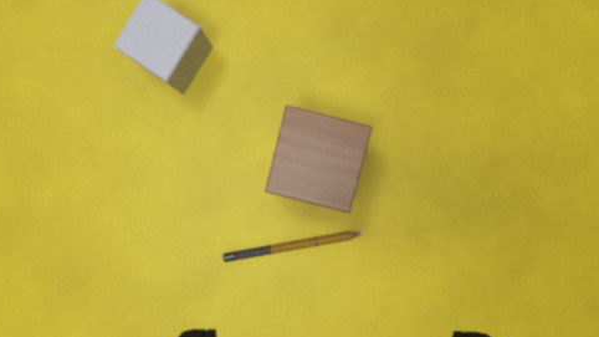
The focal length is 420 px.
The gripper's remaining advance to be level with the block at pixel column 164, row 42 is 18.6 cm.
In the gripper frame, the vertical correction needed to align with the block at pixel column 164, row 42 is 7.1 cm up.
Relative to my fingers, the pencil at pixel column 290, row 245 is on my left.
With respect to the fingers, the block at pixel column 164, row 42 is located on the left.
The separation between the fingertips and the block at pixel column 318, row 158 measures 15.0 cm.
